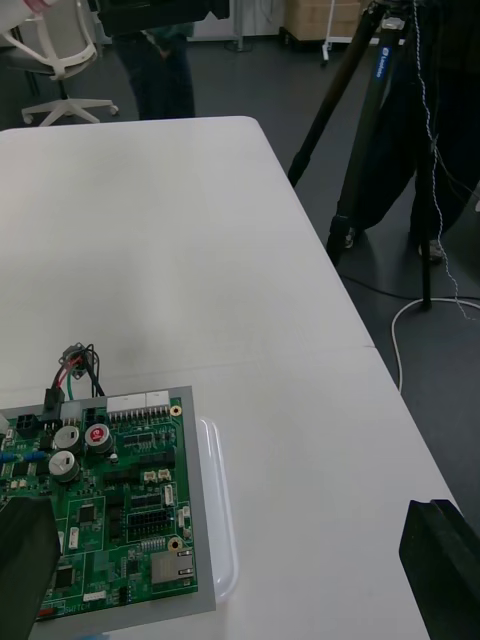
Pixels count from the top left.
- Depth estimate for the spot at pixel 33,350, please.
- ~0.549m.
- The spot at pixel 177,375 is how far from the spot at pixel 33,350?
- ~0.211m.
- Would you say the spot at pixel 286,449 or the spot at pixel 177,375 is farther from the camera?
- The spot at pixel 177,375.
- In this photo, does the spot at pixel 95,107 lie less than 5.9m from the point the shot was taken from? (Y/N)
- Y.
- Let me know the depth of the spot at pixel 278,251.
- ~0.708m.
